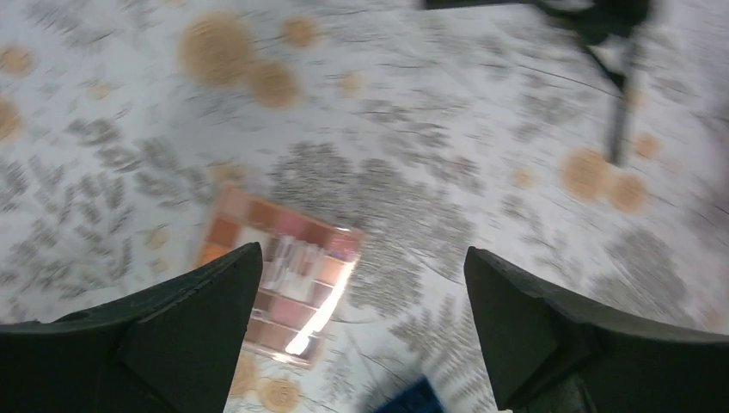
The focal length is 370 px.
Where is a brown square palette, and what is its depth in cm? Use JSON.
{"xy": [309, 249], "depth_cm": 26.1}
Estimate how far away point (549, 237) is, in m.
0.285
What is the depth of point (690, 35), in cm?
28.2
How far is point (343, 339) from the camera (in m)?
0.272
